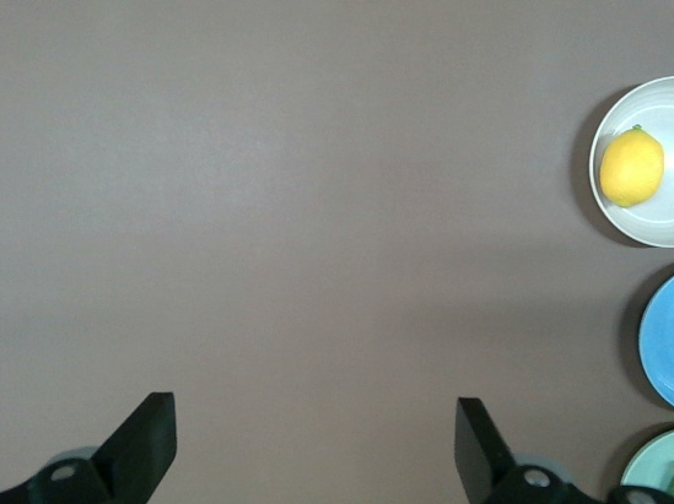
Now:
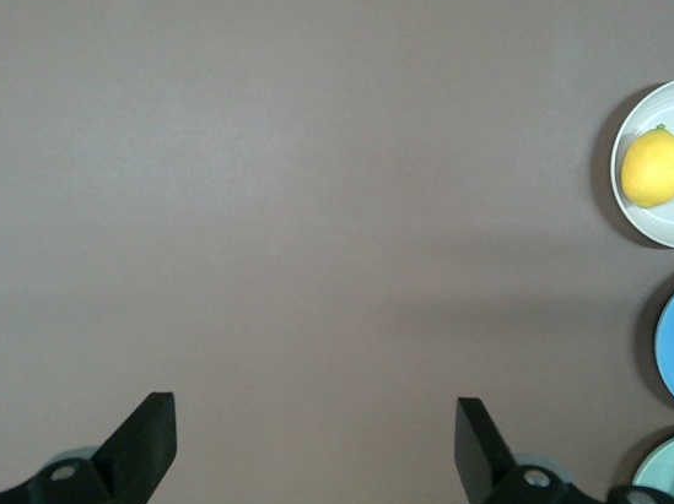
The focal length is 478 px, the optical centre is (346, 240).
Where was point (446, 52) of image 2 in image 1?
[425, 58]
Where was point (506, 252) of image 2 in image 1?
[489, 253]
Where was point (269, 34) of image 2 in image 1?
[251, 44]
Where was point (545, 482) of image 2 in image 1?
on the gripper
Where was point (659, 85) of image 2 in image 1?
[635, 86]
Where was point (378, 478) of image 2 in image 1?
[368, 482]
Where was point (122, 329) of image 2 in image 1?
[110, 337]
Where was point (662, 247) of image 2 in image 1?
[642, 245]
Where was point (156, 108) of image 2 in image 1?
[141, 118]
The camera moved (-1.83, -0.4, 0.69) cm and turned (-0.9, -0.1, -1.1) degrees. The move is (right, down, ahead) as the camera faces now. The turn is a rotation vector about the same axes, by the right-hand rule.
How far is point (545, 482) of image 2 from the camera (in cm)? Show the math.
Same point in image 1: it moves with the camera, so can't triangulate
Estimated depth ≈ 10.2 cm
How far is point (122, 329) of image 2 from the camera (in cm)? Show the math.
Same point in image 1: (110, 337)
Lens distortion: small
Corrected for the turn = (110, 337) rotated by (0.9, 0.1, 1.1) degrees = (110, 325)
Parallax in x = 110 - 122 = -12 px
Pixels from centre = 110 - 346 = -236 px
Depth = (focal length * move right - pixels from centre * move ahead) / parallax = (478 * (-1.83) - (-236) * 0.69) / (-12) = (-874.74 - (-162.84)) / (-12) = -711.9 / (-12) = 59.3 cm
